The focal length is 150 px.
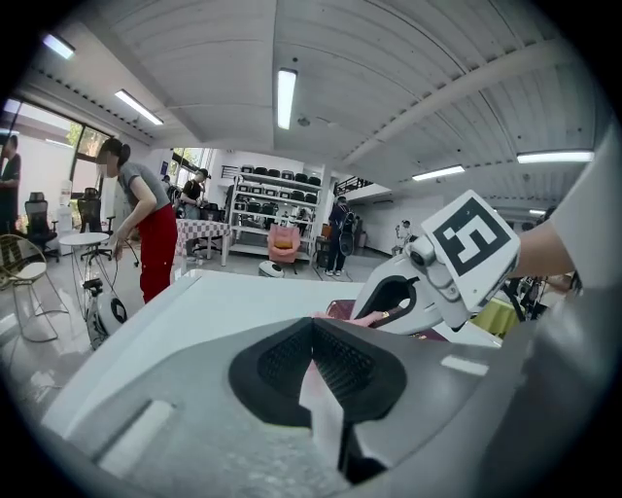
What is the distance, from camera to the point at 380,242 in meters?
5.931

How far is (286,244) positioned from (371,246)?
460.9 cm

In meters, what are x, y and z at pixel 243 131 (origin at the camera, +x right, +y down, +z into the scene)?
(-1.606, -2.742, 2.791)

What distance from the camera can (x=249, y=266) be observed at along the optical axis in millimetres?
2882

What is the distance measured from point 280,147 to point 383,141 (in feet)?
8.523

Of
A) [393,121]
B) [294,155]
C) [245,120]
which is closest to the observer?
[393,121]

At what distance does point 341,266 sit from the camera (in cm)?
325.5

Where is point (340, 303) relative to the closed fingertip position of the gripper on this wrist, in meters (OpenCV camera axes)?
(0.051, 0.059, 0.164)

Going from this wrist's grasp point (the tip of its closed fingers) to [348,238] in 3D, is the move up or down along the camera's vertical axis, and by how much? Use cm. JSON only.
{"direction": "up", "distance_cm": 21.2}

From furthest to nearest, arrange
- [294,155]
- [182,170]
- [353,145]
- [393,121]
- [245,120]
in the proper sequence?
[182,170] → [294,155] → [353,145] → [245,120] → [393,121]

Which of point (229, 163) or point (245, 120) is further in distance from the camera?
point (229, 163)

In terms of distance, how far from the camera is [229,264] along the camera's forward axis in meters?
2.754

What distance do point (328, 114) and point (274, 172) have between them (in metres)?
1.775

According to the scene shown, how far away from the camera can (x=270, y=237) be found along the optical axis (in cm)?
284.5

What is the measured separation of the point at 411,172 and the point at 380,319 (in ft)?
15.544

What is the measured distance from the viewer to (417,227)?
460.8 centimetres

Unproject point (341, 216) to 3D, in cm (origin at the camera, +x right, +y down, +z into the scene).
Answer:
(59.3, -58.3, 276.2)

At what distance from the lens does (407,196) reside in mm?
4899

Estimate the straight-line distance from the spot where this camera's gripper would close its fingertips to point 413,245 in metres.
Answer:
0.119

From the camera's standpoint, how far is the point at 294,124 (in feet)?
8.061

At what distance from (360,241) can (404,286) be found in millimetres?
6365

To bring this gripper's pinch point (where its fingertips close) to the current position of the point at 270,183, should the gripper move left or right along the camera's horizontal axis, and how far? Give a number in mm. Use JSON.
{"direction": "left", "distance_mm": 1040}

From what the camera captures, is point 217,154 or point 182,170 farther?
point 217,154

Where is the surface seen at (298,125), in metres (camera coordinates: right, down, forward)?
(-0.245, -2.473, 2.503)

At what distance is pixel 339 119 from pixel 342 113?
176 mm

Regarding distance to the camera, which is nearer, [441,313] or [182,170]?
[441,313]

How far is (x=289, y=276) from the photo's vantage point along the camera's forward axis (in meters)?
2.663
